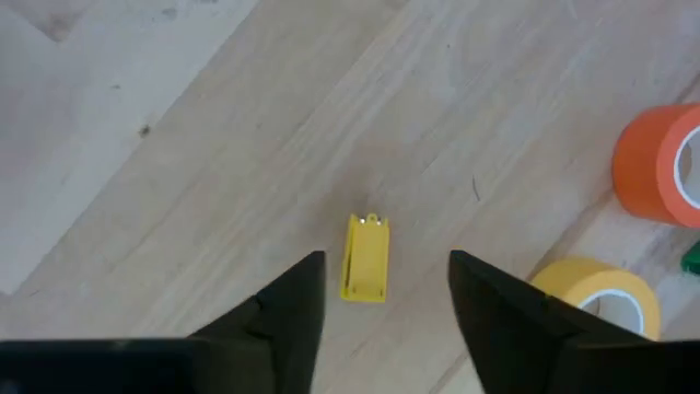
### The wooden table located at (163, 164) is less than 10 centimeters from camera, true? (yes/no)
no

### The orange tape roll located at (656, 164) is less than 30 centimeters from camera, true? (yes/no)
yes

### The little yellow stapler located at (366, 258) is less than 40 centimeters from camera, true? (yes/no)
yes

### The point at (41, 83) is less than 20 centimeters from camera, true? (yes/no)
yes

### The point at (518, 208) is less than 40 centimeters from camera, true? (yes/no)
yes

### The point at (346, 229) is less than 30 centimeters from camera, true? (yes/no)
yes

